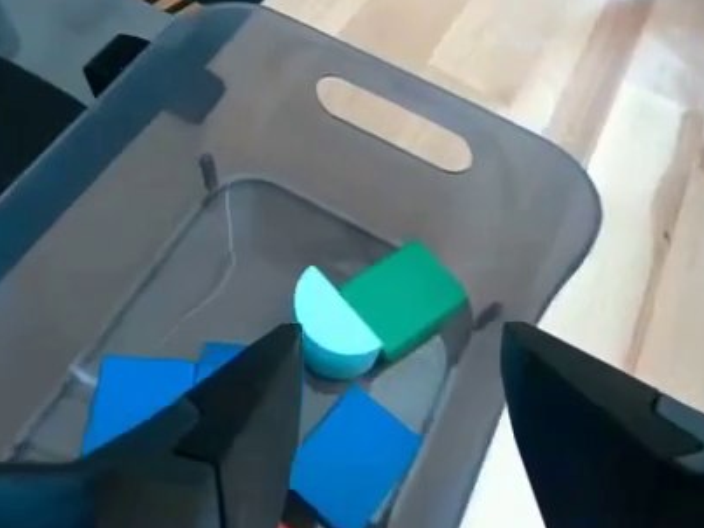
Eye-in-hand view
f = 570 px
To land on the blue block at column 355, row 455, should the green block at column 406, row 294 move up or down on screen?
Down

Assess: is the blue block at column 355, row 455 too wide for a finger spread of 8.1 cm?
No

